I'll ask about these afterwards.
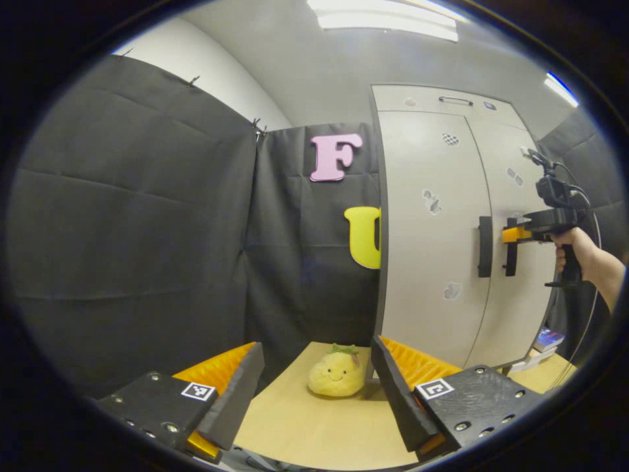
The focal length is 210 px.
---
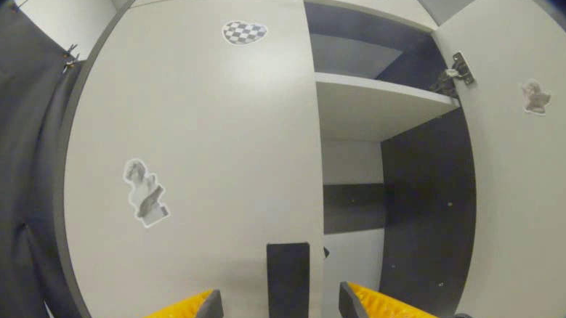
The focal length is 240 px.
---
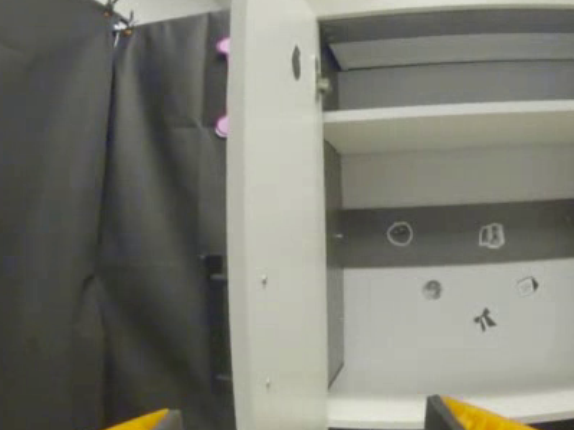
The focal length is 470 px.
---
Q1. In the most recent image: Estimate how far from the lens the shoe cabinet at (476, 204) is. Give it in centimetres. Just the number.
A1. 57.3

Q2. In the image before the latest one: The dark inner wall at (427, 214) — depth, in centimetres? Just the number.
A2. 34.5

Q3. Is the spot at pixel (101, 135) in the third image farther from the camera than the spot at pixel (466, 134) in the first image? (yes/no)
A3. yes

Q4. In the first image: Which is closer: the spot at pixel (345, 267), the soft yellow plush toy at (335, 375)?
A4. soft yellow plush toy at (335, 375)

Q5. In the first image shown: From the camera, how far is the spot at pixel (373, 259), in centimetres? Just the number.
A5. 88.2

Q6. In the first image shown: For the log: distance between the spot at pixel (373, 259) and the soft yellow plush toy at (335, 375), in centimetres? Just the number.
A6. 56.7

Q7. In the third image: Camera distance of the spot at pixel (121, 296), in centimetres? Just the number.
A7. 97.7

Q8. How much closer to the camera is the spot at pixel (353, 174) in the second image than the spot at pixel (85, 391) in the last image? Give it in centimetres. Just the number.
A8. 45.0

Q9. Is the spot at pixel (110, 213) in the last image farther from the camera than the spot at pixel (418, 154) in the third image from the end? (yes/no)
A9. yes

